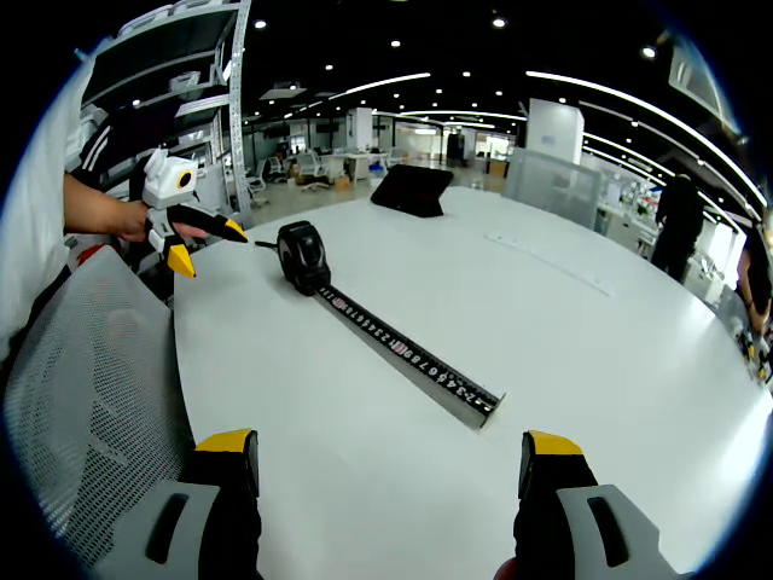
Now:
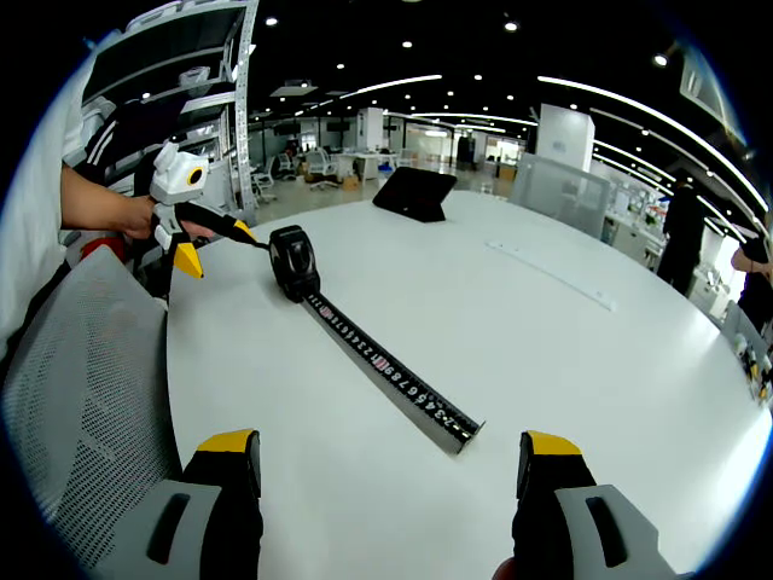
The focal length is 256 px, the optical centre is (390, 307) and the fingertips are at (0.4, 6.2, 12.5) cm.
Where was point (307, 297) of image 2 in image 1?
[318, 290]
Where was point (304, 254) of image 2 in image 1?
[315, 247]
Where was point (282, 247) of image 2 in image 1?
[292, 241]
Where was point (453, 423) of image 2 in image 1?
[474, 399]
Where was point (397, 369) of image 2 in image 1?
[416, 352]
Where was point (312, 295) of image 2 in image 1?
[323, 288]
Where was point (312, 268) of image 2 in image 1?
[322, 262]
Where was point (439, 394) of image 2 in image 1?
[458, 373]
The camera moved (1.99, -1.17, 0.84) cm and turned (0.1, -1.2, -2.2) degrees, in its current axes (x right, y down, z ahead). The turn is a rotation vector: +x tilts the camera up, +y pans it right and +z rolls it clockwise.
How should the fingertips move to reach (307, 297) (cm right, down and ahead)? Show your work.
In image 1: (318, 290)
Lens distortion: too large to triangulate
Depth ≈ 29.8 cm
Right of the camera ≈ -10.0 cm
Down from the camera ≈ -1.2 cm
From the fingertips = (right, down, depth) − fingertips = (-10.0, -1.2, 29.8) − (0.4, 6.2, 12.5) = (-10.4, -7.4, 17.3) cm
Would closing now pinch that exact spot? no
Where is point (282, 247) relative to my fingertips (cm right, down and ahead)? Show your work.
In image 1: (292, 241)
Lens distortion: too large to triangulate
Depth ≈ 27.9 cm
Right of the camera ≈ -12.8 cm
Down from the camera ≈ -7.2 cm
From the fingertips = (right, down, depth) − fingertips = (-12.8, -7.2, 27.9) − (0.4, 6.2, 12.5) = (-13.2, -13.4, 15.4) cm
Would closing now pinch that exact spot? no
